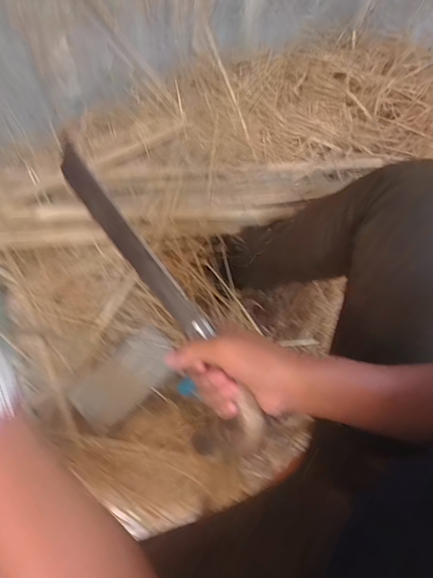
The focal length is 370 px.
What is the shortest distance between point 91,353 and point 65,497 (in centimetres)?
53.7

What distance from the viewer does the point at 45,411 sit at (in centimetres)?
70.3

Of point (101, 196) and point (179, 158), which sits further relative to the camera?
point (179, 158)

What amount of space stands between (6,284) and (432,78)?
0.961 m

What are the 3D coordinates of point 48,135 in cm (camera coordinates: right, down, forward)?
(-40.9, -37.3, 89.6)

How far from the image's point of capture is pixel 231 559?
366 millimetres

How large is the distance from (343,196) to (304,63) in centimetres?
42.6

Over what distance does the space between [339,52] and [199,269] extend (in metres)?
0.530

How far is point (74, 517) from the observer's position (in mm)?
234

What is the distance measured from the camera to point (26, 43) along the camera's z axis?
0.734 metres

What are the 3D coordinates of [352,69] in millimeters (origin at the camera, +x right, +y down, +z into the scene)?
(276, -445, 743)

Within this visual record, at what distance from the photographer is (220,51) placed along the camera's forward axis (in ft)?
2.493

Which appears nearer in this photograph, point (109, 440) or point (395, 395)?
point (395, 395)

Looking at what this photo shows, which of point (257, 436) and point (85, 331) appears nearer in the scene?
point (257, 436)

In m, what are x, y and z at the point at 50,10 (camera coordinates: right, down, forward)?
(-0.310, -0.520, 0.685)

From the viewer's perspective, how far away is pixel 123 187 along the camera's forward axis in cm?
81.5

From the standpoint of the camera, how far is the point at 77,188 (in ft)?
1.354

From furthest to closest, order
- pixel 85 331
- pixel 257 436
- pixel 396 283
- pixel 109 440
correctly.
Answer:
pixel 85 331
pixel 109 440
pixel 396 283
pixel 257 436

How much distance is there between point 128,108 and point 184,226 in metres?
0.332

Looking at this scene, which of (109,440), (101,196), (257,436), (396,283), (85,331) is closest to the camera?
(257,436)

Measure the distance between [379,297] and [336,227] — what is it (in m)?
0.120

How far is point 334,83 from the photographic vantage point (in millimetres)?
755

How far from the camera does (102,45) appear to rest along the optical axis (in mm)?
741
